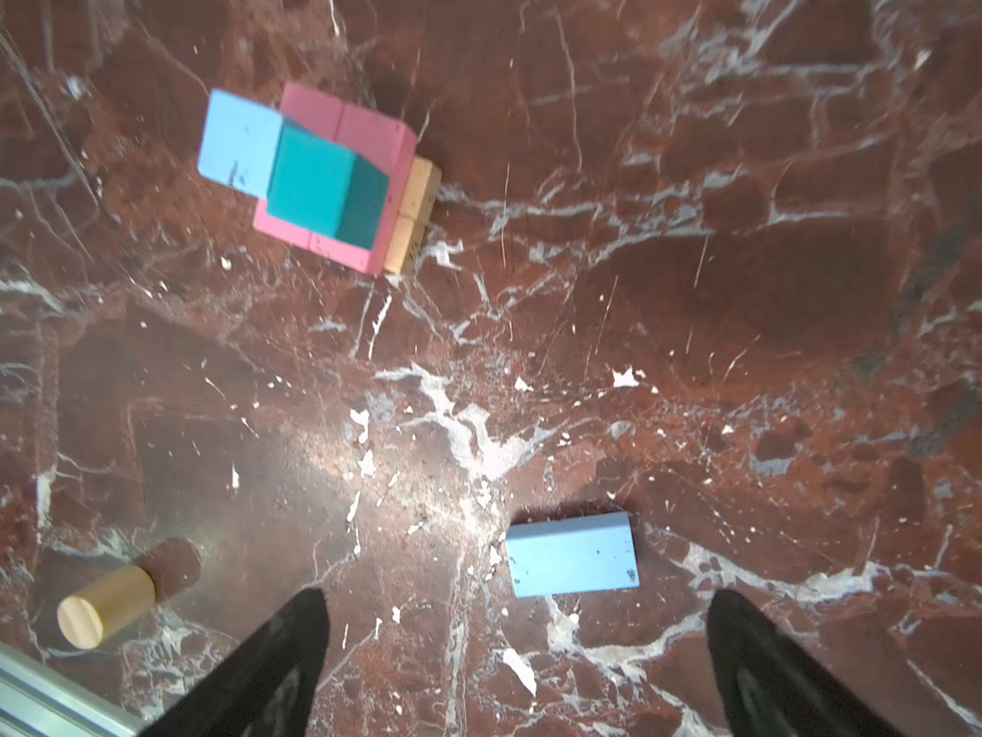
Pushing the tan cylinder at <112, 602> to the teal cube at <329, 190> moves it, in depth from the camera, closer
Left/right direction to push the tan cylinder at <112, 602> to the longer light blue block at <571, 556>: right.
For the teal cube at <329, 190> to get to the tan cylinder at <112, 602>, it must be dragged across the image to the left.
